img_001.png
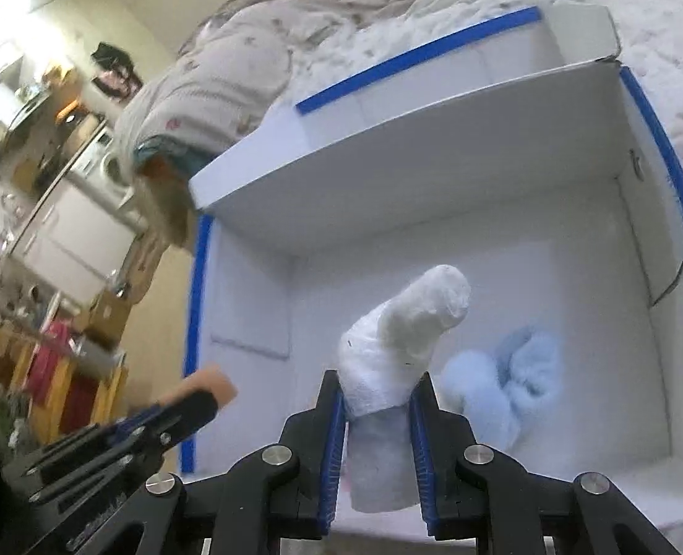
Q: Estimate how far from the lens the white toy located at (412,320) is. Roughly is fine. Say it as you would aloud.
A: ten centimetres
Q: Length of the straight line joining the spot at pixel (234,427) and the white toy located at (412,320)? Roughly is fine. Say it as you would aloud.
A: twenty-four centimetres
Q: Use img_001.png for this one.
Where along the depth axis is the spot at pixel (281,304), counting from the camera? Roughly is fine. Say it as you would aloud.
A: thirty-eight centimetres
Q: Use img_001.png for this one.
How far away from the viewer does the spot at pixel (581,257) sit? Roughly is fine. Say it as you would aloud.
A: twenty-four centimetres
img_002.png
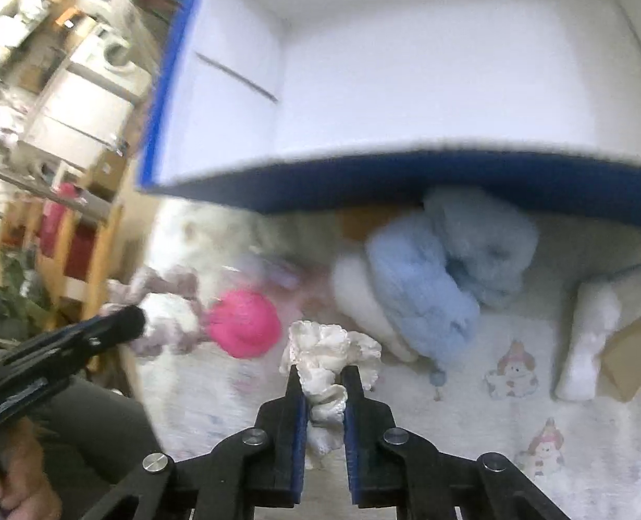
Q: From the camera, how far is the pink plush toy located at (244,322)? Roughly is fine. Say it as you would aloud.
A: seventeen centimetres
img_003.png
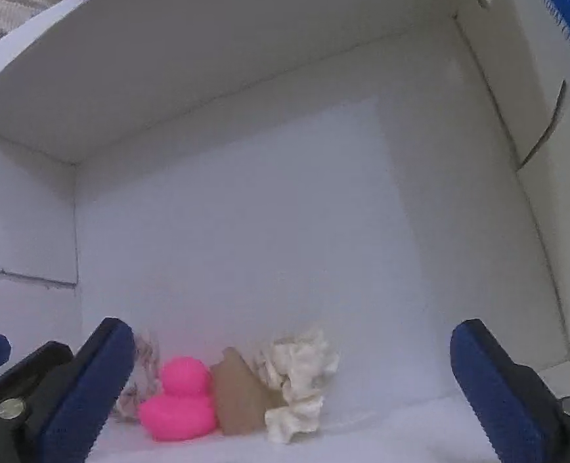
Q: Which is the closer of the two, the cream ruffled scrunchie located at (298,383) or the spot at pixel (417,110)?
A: the cream ruffled scrunchie located at (298,383)
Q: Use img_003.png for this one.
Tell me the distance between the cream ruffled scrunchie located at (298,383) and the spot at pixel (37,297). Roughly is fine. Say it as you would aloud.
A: twenty centimetres
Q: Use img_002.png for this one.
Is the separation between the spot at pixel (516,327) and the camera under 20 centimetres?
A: yes
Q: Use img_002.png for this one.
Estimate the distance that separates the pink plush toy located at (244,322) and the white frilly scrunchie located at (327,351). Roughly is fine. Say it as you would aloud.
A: seven centimetres
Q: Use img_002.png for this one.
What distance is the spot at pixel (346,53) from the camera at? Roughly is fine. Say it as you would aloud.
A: twenty-two centimetres
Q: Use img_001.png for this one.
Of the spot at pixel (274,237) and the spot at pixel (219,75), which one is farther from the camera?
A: the spot at pixel (219,75)
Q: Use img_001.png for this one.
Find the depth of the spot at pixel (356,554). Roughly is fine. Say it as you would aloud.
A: twenty-four centimetres
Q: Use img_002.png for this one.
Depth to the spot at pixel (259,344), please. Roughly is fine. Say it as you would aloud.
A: eighteen centimetres
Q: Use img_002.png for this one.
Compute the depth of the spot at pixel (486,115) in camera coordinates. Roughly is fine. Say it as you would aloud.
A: seventeen centimetres
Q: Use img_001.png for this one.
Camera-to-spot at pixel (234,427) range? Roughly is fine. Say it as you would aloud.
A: twenty-nine centimetres
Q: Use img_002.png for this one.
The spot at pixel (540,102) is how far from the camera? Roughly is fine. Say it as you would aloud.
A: fifteen centimetres
